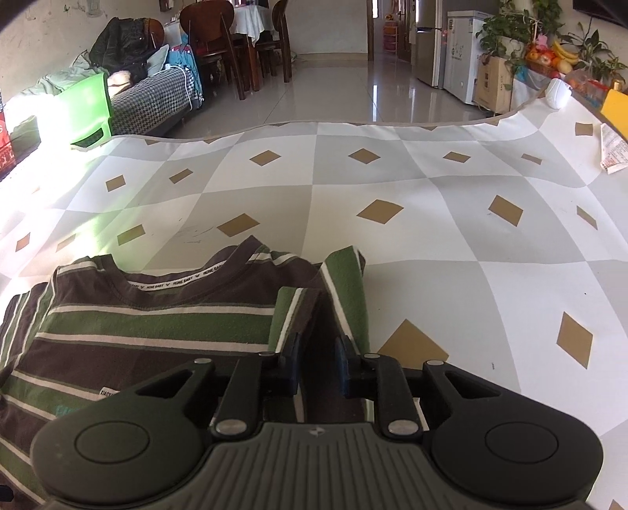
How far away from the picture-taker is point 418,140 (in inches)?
20.25

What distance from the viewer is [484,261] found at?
24.7cm

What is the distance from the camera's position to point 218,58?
5.161ft

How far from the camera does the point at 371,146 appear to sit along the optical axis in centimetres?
49.3

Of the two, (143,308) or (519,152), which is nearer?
(143,308)

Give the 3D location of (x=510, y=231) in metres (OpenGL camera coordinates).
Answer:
(0.221, 0.047, -0.277)

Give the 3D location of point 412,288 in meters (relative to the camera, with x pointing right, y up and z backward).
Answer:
(0.078, -0.012, -0.227)

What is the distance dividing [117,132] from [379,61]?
355.5 cm

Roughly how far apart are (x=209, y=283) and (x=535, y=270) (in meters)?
0.311

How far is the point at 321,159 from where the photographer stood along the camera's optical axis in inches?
17.91

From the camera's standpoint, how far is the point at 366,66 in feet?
9.138

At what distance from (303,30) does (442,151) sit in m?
4.029

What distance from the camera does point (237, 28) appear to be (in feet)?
4.918

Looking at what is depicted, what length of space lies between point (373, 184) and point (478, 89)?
1.780 m

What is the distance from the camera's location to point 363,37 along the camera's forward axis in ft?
10.217

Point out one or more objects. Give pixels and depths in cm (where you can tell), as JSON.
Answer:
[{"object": "collar", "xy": [172, 286], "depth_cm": 24.1}, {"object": "paper slip", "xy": [612, 148]}]

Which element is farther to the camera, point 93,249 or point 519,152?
point 519,152

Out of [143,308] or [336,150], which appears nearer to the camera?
[143,308]
